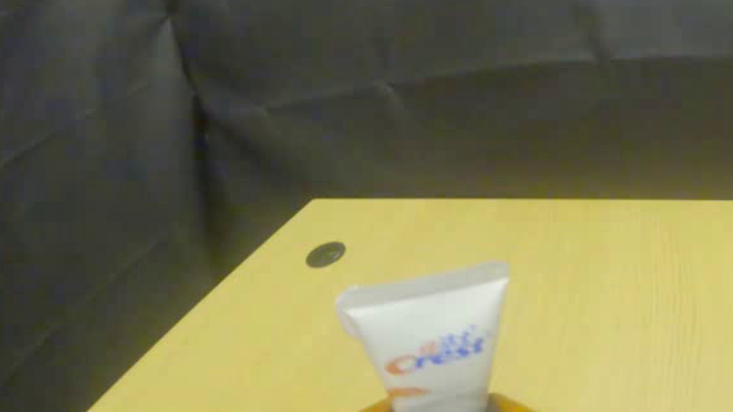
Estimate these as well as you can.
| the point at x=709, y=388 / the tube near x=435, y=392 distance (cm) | 24.3 |
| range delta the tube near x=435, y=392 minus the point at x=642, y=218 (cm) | -28.4 |
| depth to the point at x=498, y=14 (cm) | 42.7 |
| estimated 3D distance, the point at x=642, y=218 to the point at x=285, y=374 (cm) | 41.0 |
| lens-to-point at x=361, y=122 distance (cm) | 64.2 |
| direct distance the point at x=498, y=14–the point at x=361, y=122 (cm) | 29.0 |
